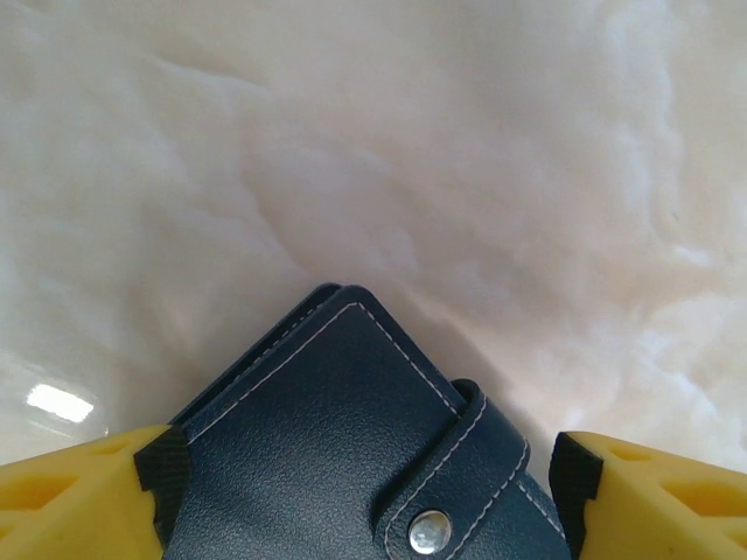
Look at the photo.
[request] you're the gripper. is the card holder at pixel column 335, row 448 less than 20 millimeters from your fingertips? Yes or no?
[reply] Yes
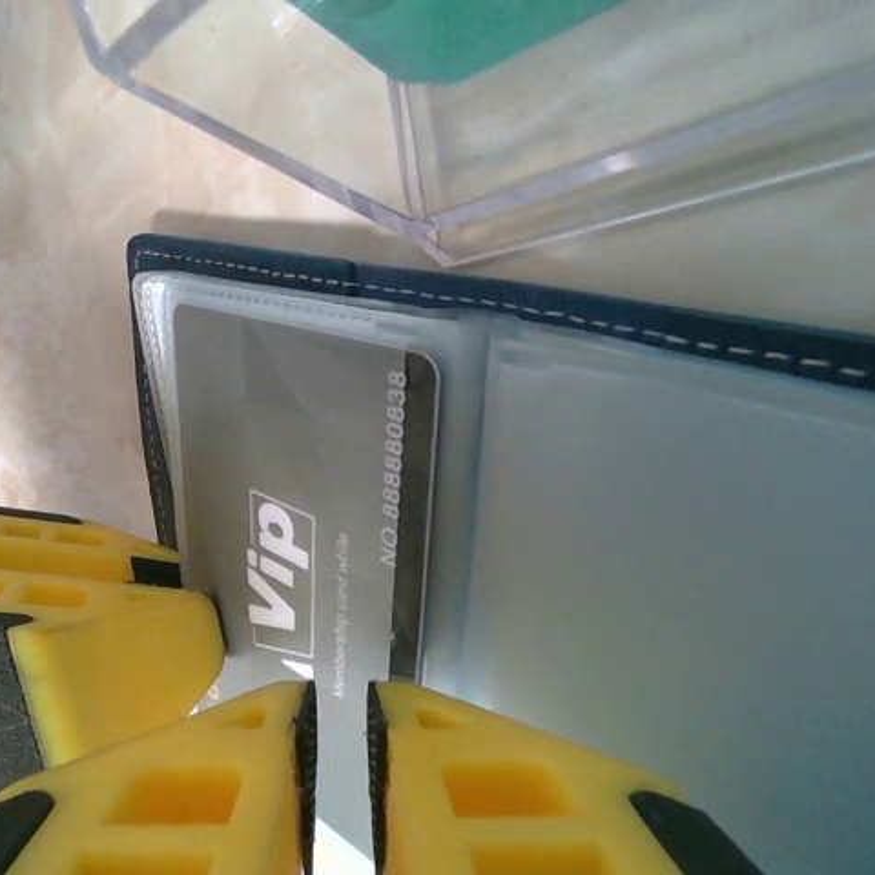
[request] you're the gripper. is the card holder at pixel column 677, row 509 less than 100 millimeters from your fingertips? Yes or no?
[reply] Yes
